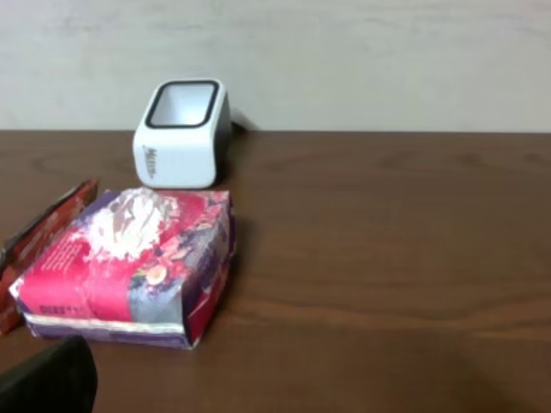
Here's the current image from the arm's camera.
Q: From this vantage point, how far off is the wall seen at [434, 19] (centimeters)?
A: approx. 51.6 cm
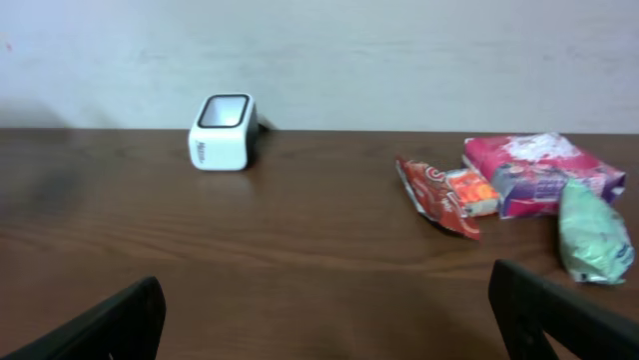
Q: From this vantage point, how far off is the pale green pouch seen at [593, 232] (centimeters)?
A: approx. 28.3 cm
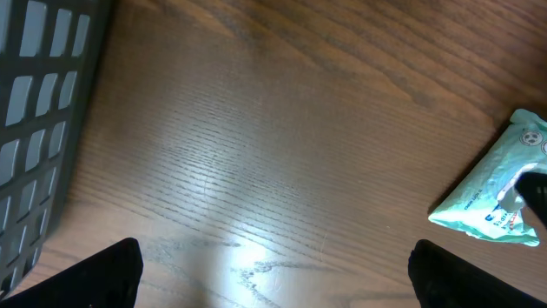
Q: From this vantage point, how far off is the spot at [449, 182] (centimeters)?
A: approx. 26.9 cm
